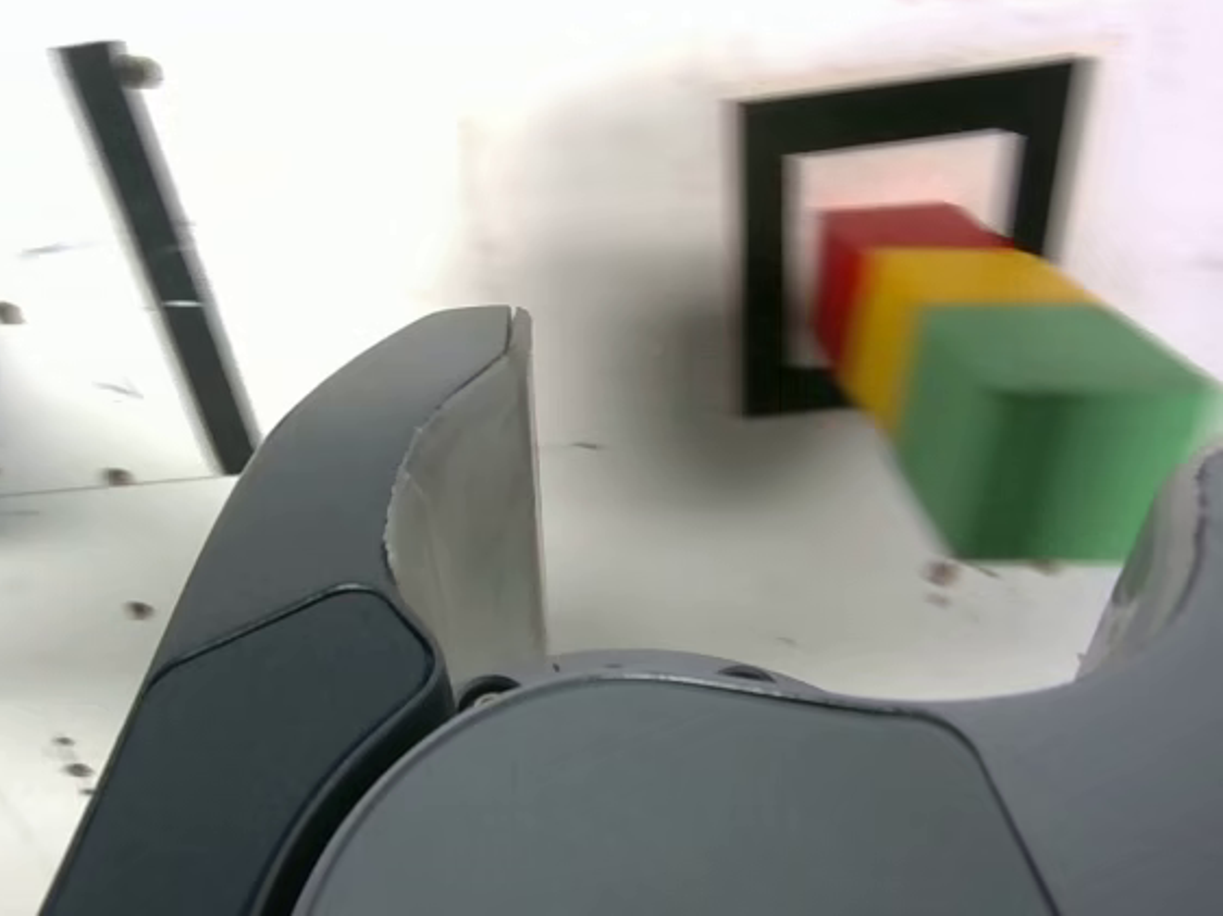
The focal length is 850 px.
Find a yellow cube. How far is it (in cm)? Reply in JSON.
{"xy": [906, 283], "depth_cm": 20.3}
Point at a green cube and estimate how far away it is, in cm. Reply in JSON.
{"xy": [1045, 425], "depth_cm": 16.0}
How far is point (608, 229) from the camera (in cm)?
26.1
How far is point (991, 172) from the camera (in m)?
0.248
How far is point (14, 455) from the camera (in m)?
0.313
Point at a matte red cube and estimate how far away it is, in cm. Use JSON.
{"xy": [930, 225], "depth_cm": 23.8}
